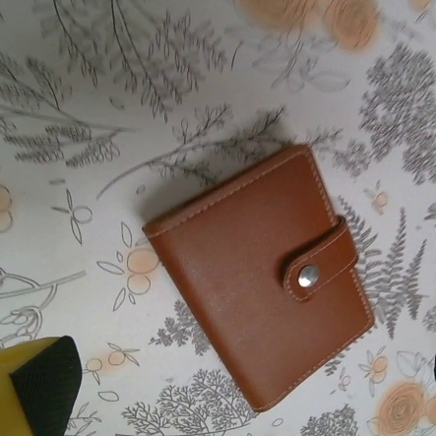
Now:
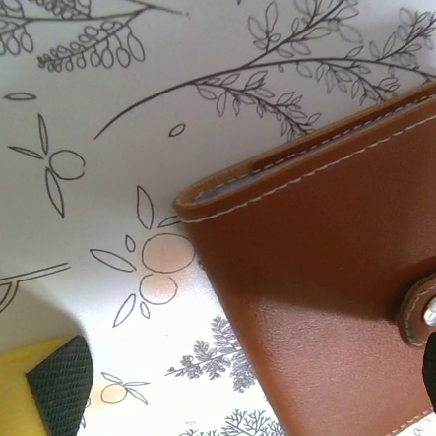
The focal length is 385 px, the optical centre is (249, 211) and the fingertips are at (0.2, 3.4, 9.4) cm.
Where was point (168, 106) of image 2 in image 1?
[134, 177]
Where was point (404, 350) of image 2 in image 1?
[293, 305]
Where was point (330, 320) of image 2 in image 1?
[241, 290]
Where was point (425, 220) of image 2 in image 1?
[287, 224]
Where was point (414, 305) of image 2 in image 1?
[290, 274]
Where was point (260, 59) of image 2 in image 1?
[181, 147]
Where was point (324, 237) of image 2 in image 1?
[228, 238]
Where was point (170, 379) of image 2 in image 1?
[152, 346]
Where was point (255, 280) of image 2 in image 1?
[192, 266]
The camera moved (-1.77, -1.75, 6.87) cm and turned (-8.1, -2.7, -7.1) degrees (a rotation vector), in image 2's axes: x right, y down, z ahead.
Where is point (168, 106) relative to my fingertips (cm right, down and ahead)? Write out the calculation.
In image 1: (134, 177)
Lens distortion: small
Without the rotation = (134, 177) rotated by (8.1, 2.7, 7.1) degrees = (159, 109)
Disparity in x = 159 - 168 = -9 px, too small to triangulate
Estimated depth ~ 8.1 cm
Right of the camera = (x - centre x) * depth / focal length = (168 - 249) * 8.1 / 385 = -1.7 cm
Down from the camera = (y - centre y) * depth / focal length = (106 - 211) * 8.1 / 385 = -2.2 cm
From the fingertips = (right, down, depth) - fingertips = (-1.7, -2.2, 8.1) - (0.2, 3.4, 9.4) = (-1.9, -5.6, -1.3) cm
If I closed now, would that point be between the fingertips? no
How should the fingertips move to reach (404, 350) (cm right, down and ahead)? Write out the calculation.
In image 1: (293, 305)
Lens distortion: small
Without the rotation = (293, 305) rotated by (8.1, 2.7, 7.1) degrees = (302, 255)
Disparity in x = 302 - 404 = -102 px
Pixels from centre = 302 - 249 = 53 px
Depth = (focal length * move right - pixels from centre * move ahead) / disparity = (385 * (-1.77) - 53 * 6.87) / (-102) = (-681.45 - 364.11) / (-102) = -1045.56 / (-102) = 10.3 cm
Right of the camera = (x - centre x) * depth / focal length = (404 - 249) * 10.3 / 385 = 4.1 cm
Down from the camera = (y - centre y) * depth / focal length = (350 - 211) * 10.3 / 385 = 3.7 cm
From the fingertips = (right, down, depth) - fingertips = (4.1, 3.7, 10.3) - (0.2, 3.4, 9.4) = (3.9, 0.3, 0.9) cm
If I closed now, would that point be between the fingertips? maybe
